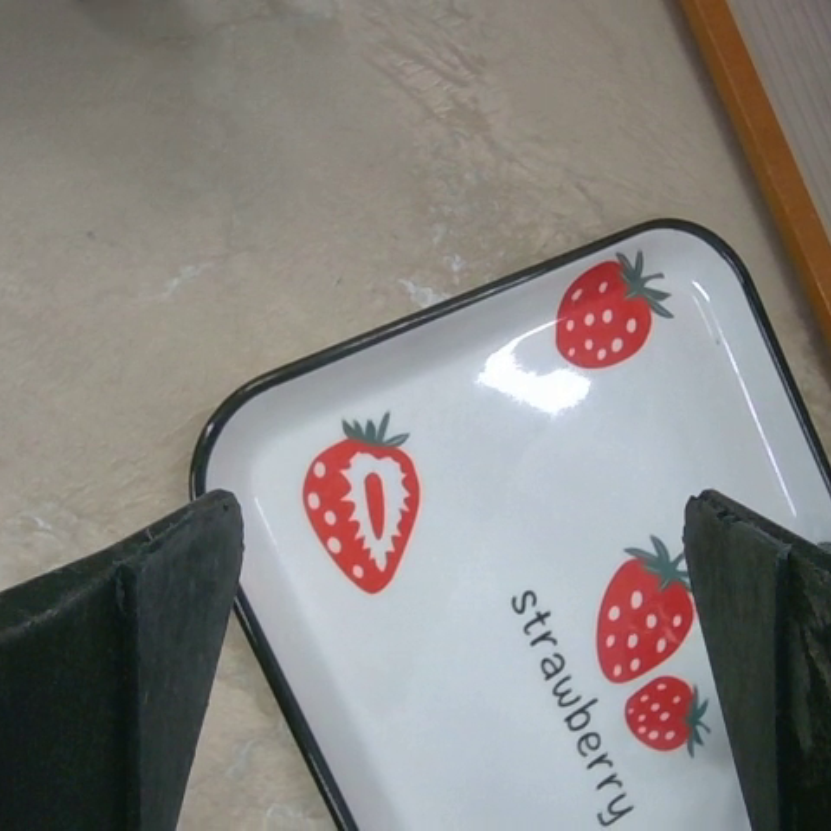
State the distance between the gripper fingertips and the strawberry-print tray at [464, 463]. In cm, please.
roughly 16.2 cm

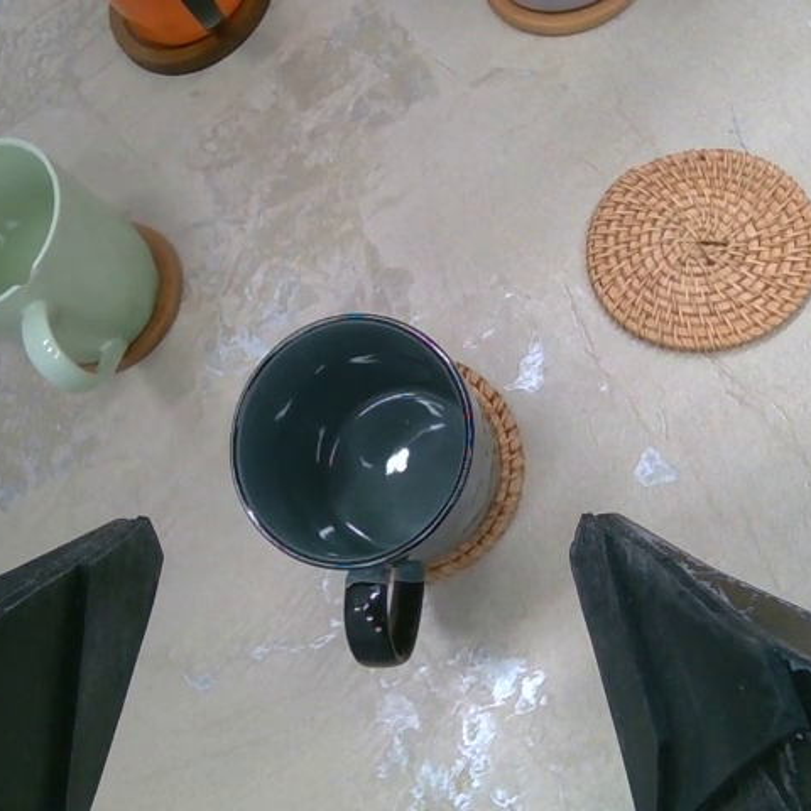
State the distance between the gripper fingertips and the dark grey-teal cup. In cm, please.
roughly 19.3 cm

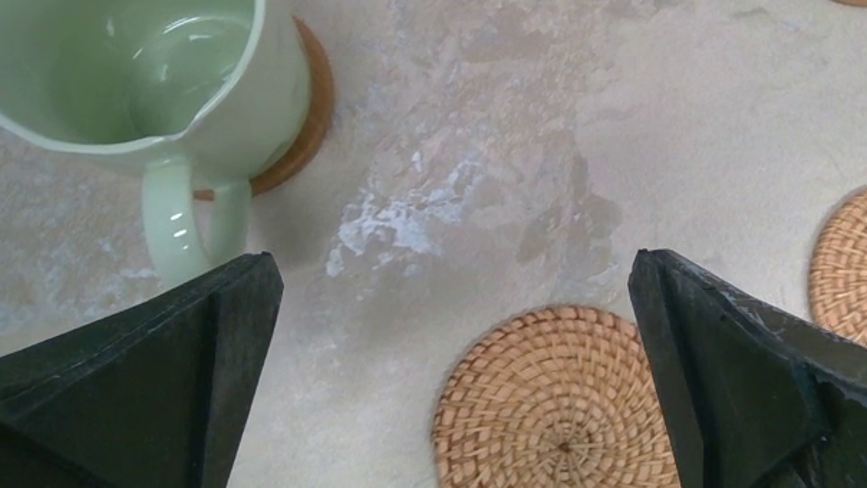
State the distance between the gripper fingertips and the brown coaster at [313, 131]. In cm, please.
roughly 13.6 cm

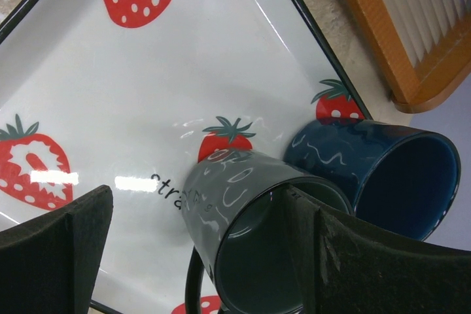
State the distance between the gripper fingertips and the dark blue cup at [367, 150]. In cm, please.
roughly 10.9 cm

